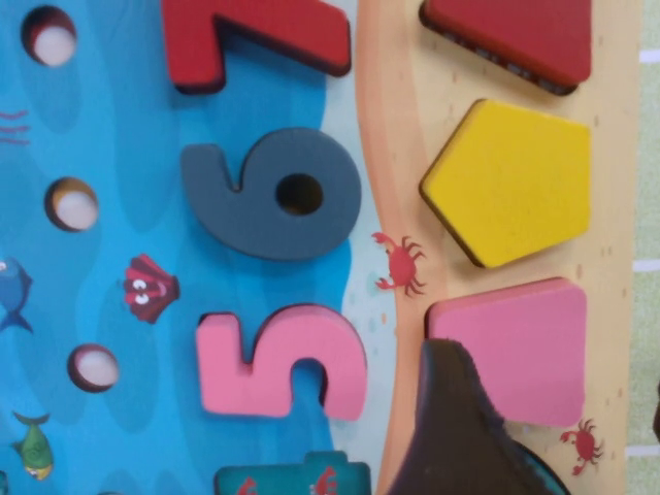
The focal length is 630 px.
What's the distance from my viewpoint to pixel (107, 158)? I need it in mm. 144 mm.
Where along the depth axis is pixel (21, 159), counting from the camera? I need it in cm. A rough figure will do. 15 cm.
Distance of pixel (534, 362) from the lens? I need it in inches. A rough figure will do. 6 in.
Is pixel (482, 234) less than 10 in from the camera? Yes.
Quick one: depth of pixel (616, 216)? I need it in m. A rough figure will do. 0.14 m.
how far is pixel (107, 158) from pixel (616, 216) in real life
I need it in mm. 116 mm.
